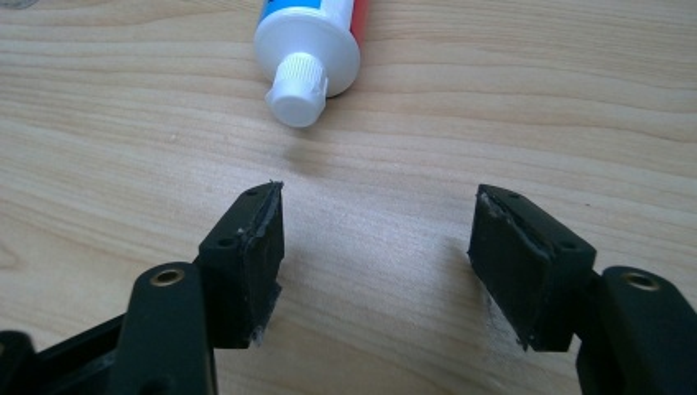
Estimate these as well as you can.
From the camera's point of view, is the surface at (500, 45) more than 10 inches away?
No

In terms of depth, which comes first from the camera: the surface at (630, 28) or the surface at (132, 183)?
The surface at (132, 183)

At what distance from the camera does the surface at (58, 32) appear? Round it.
About 7 inches

Depth reading at the toothpaste tube @ (318, 38)? Round it.
About 4 inches

Give me the direct distance from the surface at (367, 132) to the surface at (132, 183). Round it.
About 3 inches

is the camera less than 8 inches away from the surface at (334, 69)
Yes

